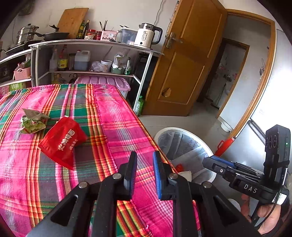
What is the distance between the metal shelf rack seen at [95, 42] and the kettle seen at [146, 35], measured point to point?
[A] 40 centimetres [B] 72 centimetres
Answer: A
In this picture, how far from the camera is the white lined bin seen at [182, 130]?
[A] 115 centimetres [B] 25 centimetres [C] 42 centimetres [D] 69 centimetres
Answer: C
How far does the camera sit from the wooden door seen at [184, 63]?
[A] 104 centimetres [B] 69 centimetres
Answer: A
What's the range from the camera to the metal shelf rack seen at [95, 42]?
[A] 577 centimetres [B] 129 centimetres [C] 272 centimetres [D] 61 centimetres
Answer: D
Can you tell how far the kettle seen at [146, 35] is from the camera?
[A] 69 centimetres [B] 145 centimetres
Answer: A
For this image, determine the depth of the red snack packet seen at [63, 143].
[A] 9 centimetres [B] 15 centimetres
Answer: B
